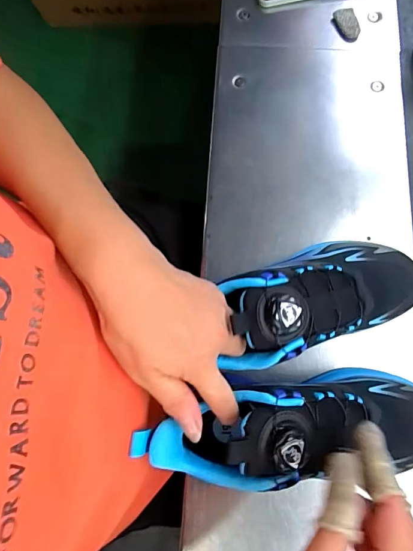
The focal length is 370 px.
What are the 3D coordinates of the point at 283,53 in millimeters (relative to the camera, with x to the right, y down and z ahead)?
(102, -293, 439)

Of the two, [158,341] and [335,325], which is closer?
[158,341]

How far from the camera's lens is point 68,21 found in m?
1.358

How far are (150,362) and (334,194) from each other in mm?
293

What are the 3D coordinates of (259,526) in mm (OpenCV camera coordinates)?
(56, 237, 376)

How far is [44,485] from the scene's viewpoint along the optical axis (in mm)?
196

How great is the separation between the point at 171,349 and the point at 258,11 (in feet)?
1.530

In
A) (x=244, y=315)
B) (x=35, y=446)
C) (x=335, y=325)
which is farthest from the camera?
(x=335, y=325)

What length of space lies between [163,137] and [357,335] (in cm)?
119.7

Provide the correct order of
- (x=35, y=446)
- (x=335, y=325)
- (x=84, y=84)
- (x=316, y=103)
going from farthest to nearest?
1. (x=84, y=84)
2. (x=316, y=103)
3. (x=335, y=325)
4. (x=35, y=446)

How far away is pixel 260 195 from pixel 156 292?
22.5cm

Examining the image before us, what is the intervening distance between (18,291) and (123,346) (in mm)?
73

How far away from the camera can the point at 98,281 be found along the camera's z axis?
240 millimetres

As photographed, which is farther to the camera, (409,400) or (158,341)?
(409,400)

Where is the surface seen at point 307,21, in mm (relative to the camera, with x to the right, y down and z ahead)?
(137, -342, 441)

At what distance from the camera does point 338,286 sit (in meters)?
0.304

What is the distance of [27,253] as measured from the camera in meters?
0.208

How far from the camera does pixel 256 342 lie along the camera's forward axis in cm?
28.3

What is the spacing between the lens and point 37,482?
7.56 inches

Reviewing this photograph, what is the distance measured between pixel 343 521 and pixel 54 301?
0.663 ft

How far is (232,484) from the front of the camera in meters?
0.284

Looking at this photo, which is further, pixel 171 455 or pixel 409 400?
pixel 409 400

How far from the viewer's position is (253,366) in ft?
0.966
